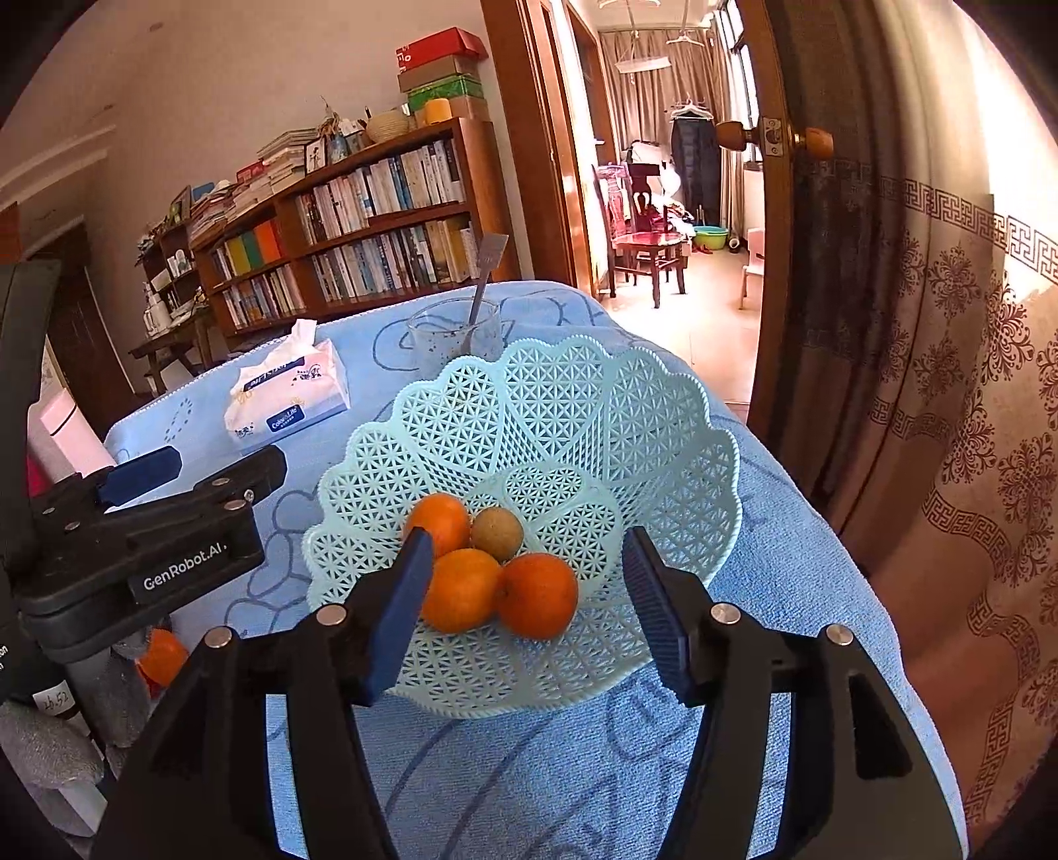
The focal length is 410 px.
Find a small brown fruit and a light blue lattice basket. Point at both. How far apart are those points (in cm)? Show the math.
Small brown fruit: at (496, 531), depth ≈ 19.3 cm
Light blue lattice basket: at (662, 424), depth ≈ 20.9 cm
Difference in the image plane ≈ 10.1 cm
Depth difference = 20.9 − 19.3 = 1.6 cm
Straight-line distance = √(difference in the image plane² + depth difference²) = √(10.1² + 1.6²) = 10.2 cm
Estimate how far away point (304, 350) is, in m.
0.356
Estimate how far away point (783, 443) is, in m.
0.923
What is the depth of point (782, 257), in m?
0.456
